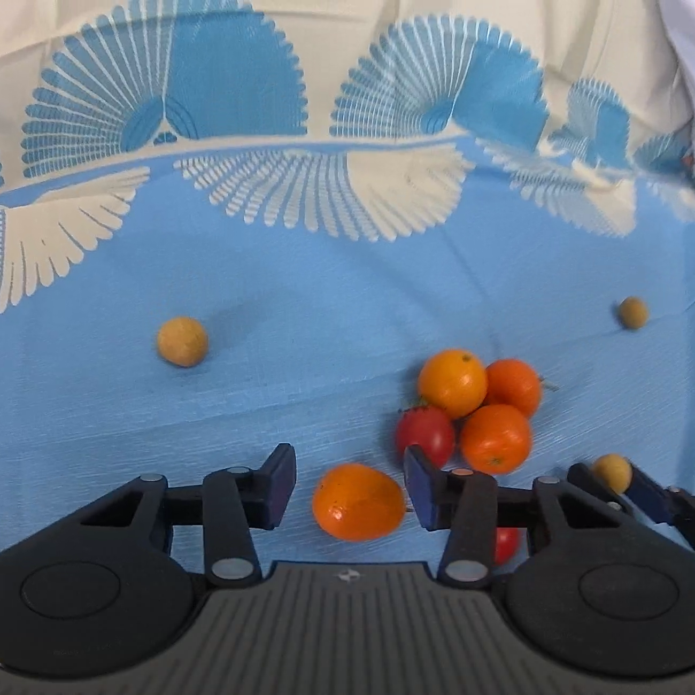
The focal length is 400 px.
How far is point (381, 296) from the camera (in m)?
0.24
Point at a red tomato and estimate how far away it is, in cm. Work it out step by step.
Position in the image: (424, 425)
Edges: (398, 425), (455, 442)
Size in pixels = √((455 - 398)² + (442 - 425)²) = 59 px
Actual size ≈ 2.9 cm
Depth = focal length × actual size / size in pixels = 400 × 2.9 / 59 = 19.7 cm
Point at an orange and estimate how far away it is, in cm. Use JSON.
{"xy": [358, 503], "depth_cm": 14.2}
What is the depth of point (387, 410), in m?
0.21
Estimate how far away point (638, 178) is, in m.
0.42
